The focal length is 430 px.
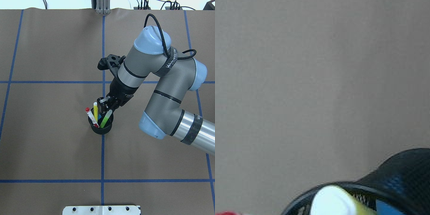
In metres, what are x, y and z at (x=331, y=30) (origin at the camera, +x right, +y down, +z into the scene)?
(0.006, -0.049, 0.274)

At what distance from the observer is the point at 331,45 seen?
27.5 cm

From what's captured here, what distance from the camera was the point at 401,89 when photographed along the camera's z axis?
0.834ft

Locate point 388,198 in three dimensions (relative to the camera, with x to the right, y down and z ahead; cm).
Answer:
(2.5, 3.4, 16.3)

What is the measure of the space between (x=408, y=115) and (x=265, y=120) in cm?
10.6

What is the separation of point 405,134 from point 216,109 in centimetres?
14.9

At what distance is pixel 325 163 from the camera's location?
0.939 feet

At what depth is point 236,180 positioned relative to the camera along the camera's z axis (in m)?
0.327

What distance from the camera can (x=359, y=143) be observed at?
0.272 meters

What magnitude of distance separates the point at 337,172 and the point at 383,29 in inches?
3.81

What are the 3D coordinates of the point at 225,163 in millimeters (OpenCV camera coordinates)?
(-72, 42, 331)

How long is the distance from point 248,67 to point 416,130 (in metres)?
0.130

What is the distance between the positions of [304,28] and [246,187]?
125 mm

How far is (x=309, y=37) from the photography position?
0.282 meters

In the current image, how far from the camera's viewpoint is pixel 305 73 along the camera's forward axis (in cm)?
28.7

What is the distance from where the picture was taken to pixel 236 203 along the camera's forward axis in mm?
329

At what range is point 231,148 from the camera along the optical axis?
32.7 centimetres

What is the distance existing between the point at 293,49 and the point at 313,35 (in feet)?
0.058
